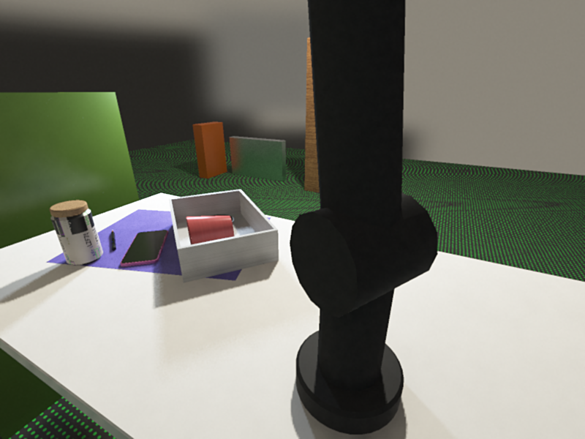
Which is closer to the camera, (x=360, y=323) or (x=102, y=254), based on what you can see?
(x=360, y=323)

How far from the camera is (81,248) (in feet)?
1.990

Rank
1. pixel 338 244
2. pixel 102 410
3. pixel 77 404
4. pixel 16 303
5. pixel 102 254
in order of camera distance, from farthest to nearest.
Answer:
1. pixel 102 254
2. pixel 16 303
3. pixel 77 404
4. pixel 102 410
5. pixel 338 244

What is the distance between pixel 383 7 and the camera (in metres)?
0.206

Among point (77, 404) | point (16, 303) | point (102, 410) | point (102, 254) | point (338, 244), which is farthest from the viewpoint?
point (102, 254)

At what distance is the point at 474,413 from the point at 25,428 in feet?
4.278

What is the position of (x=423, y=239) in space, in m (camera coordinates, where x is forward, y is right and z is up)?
(0.268, 0.120, -0.019)

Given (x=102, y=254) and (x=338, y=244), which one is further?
(x=102, y=254)

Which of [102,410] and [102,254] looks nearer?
[102,410]

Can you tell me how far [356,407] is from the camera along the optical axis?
0.309 meters

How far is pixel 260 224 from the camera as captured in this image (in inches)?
27.72

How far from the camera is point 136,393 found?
0.360 metres

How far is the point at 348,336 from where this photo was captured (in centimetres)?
29.5

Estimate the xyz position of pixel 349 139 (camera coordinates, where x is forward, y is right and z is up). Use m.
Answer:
(0.231, 0.045, 0.064)

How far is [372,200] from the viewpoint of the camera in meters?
0.242

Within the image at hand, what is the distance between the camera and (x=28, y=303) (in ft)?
1.683

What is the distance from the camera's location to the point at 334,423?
0.312m

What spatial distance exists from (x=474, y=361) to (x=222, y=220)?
0.518 m

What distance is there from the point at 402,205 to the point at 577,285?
540 millimetres

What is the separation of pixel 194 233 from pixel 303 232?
0.404 metres

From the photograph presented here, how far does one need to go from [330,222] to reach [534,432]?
1.108ft

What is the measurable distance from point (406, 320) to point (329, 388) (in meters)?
0.208

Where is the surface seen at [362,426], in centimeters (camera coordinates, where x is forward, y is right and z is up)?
(30.7, 7.4, -21.9)
